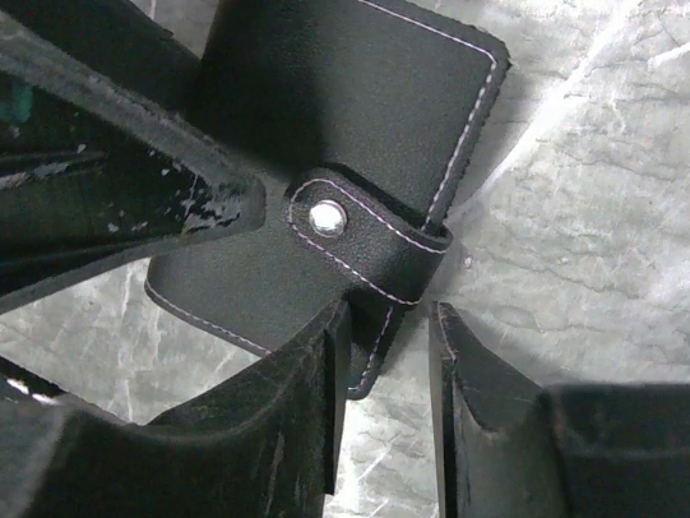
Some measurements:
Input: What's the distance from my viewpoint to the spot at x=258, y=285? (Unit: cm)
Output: 15.6
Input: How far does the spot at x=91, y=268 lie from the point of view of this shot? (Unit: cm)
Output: 11.2
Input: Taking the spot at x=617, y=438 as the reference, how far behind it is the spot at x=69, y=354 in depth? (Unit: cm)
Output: 19.3
